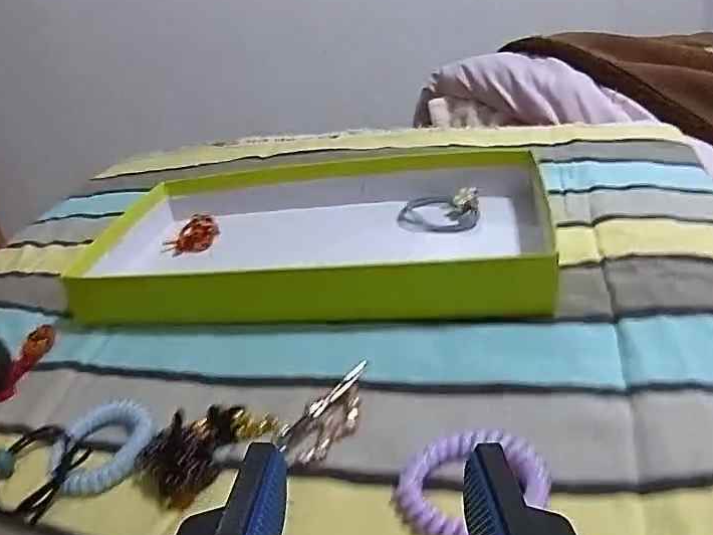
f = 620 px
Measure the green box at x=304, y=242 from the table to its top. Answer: 32 millimeters.
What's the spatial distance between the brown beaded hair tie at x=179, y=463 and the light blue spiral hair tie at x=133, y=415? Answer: 52 millimeters.
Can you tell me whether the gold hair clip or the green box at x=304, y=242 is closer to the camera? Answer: The gold hair clip.
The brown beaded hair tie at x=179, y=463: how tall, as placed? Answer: 15 millimeters.
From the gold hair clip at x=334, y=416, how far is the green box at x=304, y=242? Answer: 165 millimeters.
